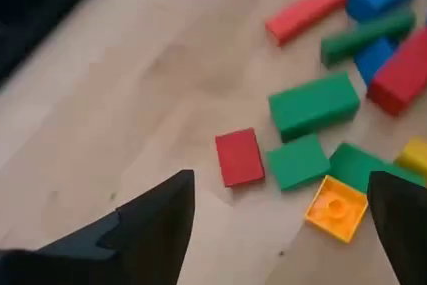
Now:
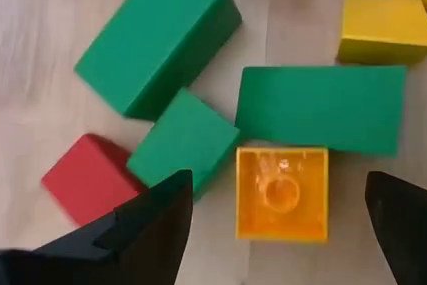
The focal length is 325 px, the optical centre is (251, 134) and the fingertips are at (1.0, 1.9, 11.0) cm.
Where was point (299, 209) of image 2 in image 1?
[342, 219]
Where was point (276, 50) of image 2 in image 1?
[366, 141]
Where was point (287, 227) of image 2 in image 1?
[332, 225]
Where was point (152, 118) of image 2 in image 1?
[285, 139]
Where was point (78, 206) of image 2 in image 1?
[228, 161]
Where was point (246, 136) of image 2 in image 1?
[329, 173]
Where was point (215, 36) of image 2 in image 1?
[339, 119]
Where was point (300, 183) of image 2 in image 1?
[348, 207]
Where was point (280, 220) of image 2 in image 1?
[330, 220]
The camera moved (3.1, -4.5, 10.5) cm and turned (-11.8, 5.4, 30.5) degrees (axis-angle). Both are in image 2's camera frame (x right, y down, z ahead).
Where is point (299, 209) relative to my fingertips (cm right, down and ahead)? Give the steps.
Match in image 1: (342, 219)
Lens distortion: small
Corrected for the turn = (342, 219) rotated by (11.8, -5.4, -30.5) degrees = (322, 105)
Parallax in y = 105 - 209 = -104 px
Pixels from centre = 105 - 134 = -29 px
Depth = (focal length × move down - pixels from centre × move ahead) / parallax = (325 × (-4.5) - (-29) × 10.5) / (-104) = (-1462.5 - (-304.5)) / (-104) = -1158 / (-104) = 11.1 cm
Right of the camera = (x - centre x) × depth / focal length = (299 - 251) × 11.1 / 325 = 1.6 cm
Down from the camera = (y - centre y) × depth / focal length = (209 - 134) × 11.1 / 325 = 2.6 cm
From the fingertips = (right, down, depth) - fingertips = (1.6, 2.6, 11.1) - (1.0, 1.9, 11.0) = (0.6, 0.7, 0.1) cm
Between the fingers? yes
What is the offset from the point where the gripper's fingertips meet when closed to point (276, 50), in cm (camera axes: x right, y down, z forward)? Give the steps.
Match in image 1: (366, 141)
Lens distortion: small
Corrected for the turn = (366, 141) rotated by (11.8, -5.4, -30.5) degrees = (307, 25)
Parallax in x = 307 - 276 = 31 px
Pixels from centre = 307 - 251 = 56 px
Depth = (focal length × move right - pixels from centre × move ahead) / parallax = (325 × 3.1 - 56 × 10.5) / 31 = (1007.5 - 588) / 31 = 419.5 / 31 = 13.5 cm
Right of the camera = (x - centre x) × depth / focal length = (276 - 251) × 13.5 / 325 = 1.0 cm
Down from the camera = (y - centre y) × depth / focal length = (50 - 134) × 13.5 / 325 = -3.5 cm
From the fingertips = (right, down, depth) - fingertips = (1.0, -3.5, 13.5) - (1.0, 1.9, 11.0) = (0.0, -5.4, 2.5) cm
Between the fingers? no
